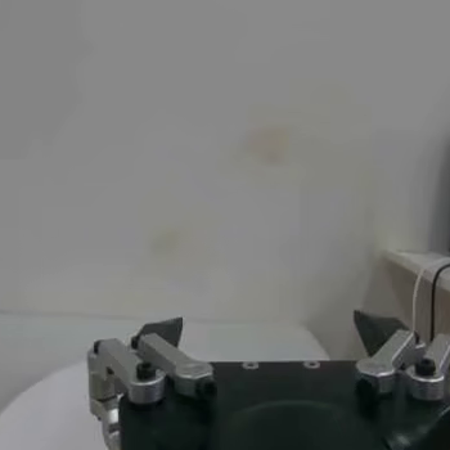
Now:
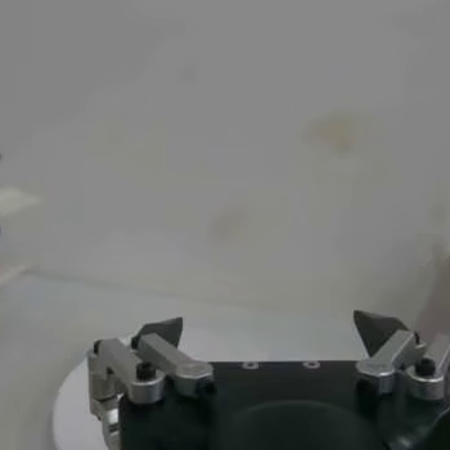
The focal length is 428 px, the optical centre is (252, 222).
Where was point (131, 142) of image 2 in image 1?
[60, 168]
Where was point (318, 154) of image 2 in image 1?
[248, 168]
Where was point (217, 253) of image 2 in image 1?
[157, 272]
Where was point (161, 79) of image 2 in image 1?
[85, 103]
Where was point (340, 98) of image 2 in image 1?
[264, 113]
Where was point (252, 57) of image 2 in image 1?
[176, 77]
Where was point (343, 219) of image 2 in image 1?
[278, 228]
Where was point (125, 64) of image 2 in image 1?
[47, 91]
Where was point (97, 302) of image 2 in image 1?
[34, 334]
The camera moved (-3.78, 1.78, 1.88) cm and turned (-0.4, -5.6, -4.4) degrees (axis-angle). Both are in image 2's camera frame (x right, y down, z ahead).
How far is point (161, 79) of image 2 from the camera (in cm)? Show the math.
Match in image 1: (85, 103)
Lens distortion: small
With the camera's turn undone = (85, 103) rotated by (0.4, 5.6, 4.4) degrees = (141, 93)
Shift in x = 141 − 161 = -20 px
Pixels from centre = 141 − 252 = -111 px
Depth = (focal length × move right − pixels from centre × move ahead) / shift = (428 × (-3.78) − (-111) × 1.88) / (-20) = (-1617.84 − (-208.68)) / (-20) = -1409.16 / (-20) = 70.5 cm
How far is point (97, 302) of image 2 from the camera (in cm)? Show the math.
Match in image 1: (34, 334)
Lens distortion: small
With the camera's turn undone = (34, 334) rotated by (0.4, 5.6, 4.4) degrees = (77, 311)
Shift in x = 77 − 97 = -20 px
Pixels from centre = 77 − 252 = -175 px
Depth = (focal length × move right − pixels from centre × move ahead) / shift = (428 × (-3.78) − (-175) × 1.88) / (-20) = (-1617.84 − (-329)) / (-20) = -1288.84 / (-20) = 64.4 cm
